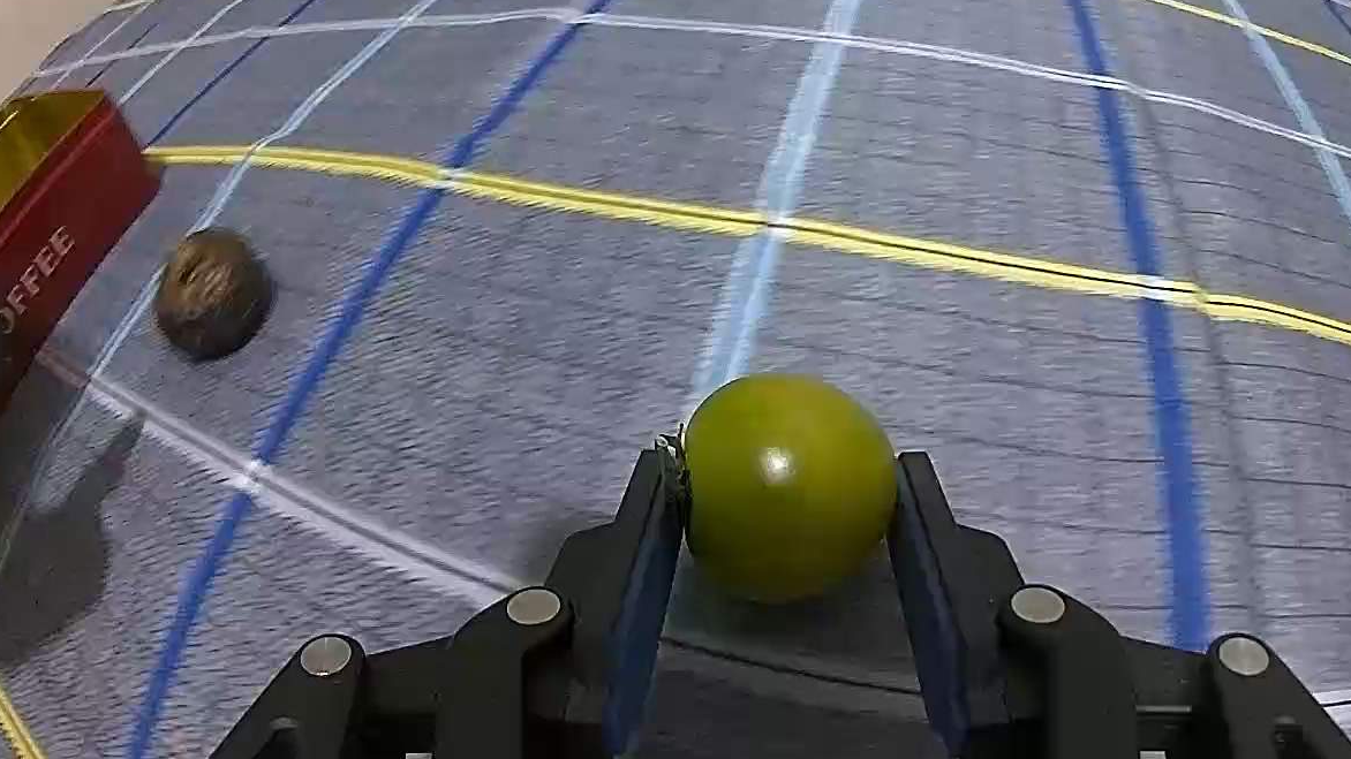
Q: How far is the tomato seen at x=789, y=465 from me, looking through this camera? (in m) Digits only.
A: 0.099
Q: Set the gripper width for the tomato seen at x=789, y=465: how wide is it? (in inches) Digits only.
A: 1.2
